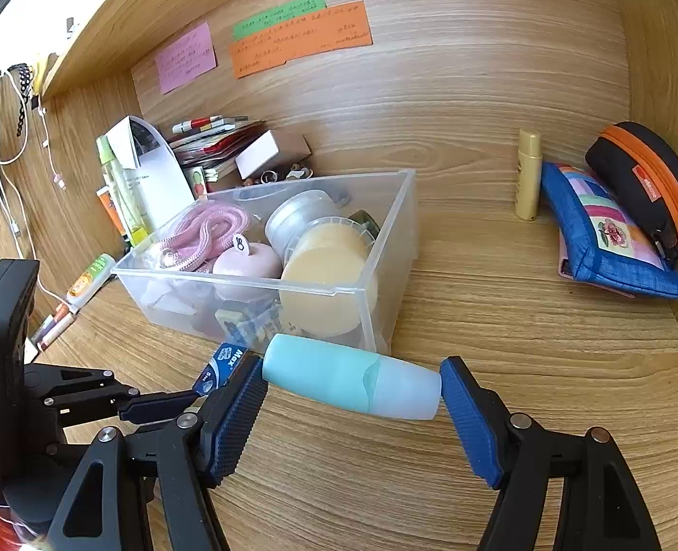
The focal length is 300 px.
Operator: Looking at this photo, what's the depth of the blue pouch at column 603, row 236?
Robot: 5.8 in
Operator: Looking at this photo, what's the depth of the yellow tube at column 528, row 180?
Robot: 10.1 in
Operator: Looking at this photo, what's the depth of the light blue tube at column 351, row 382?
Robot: 4.0 in
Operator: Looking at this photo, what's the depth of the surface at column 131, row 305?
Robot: 12.1 in
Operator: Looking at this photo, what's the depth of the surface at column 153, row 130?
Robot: 11.0 in
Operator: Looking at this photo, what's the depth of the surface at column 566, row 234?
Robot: 7.1 in
